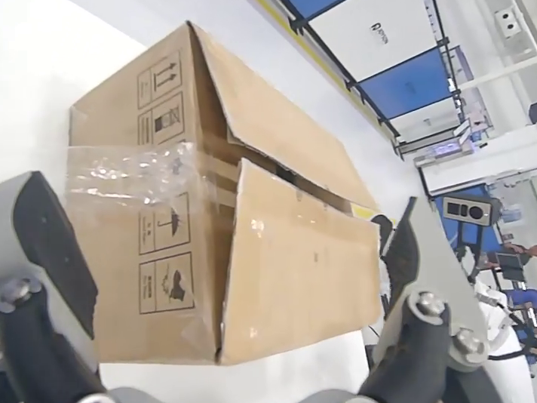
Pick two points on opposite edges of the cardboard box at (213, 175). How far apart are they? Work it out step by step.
Physical span ≈ 23.8 cm
Endpoints: (181, 27), (253, 359)
Apparent span = √((253 − 181)² + (359 − 27)²) = 340 px
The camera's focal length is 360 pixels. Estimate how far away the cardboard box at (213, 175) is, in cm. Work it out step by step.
Depth = focal length × physical span ÷ apparent span = 360 × 23.8 ÷ 340 = 25.2 cm
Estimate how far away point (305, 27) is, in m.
3.255
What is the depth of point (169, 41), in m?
0.280
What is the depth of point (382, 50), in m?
3.651
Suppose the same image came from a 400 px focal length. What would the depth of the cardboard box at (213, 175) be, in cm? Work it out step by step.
Depth = focal length × physical span ÷ apparent span = 400 × 23.8 ÷ 340 = 28.0 cm
